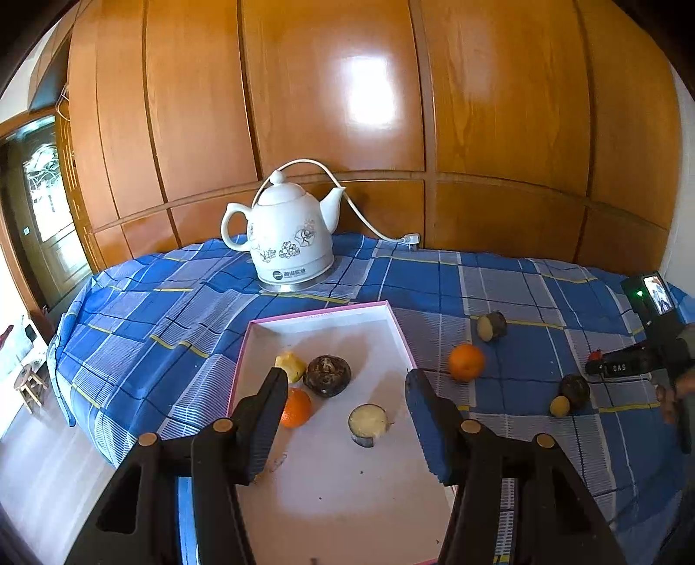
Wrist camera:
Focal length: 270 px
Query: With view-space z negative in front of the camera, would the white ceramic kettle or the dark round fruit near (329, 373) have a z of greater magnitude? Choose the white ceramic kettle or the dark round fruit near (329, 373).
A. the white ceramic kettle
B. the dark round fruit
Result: A.
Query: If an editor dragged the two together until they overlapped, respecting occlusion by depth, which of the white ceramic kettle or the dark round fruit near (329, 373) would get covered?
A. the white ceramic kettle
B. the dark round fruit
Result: A.
